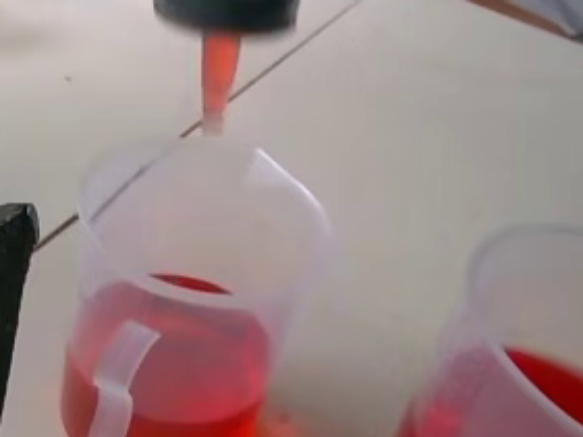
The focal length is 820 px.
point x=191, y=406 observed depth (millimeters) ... 238
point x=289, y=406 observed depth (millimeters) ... 304
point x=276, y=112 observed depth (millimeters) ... 479
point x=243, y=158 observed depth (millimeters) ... 260
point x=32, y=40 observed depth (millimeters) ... 470
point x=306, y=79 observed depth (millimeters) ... 520
